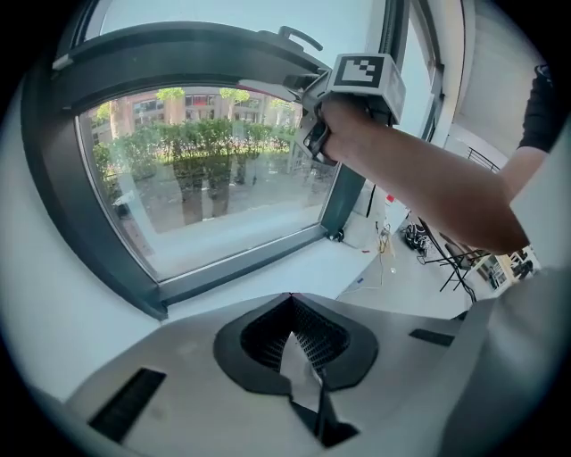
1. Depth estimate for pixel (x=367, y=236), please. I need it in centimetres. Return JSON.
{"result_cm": 72.0}
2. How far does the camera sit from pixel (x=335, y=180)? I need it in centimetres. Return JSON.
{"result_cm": 65.6}
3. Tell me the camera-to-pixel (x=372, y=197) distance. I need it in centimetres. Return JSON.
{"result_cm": 64.1}
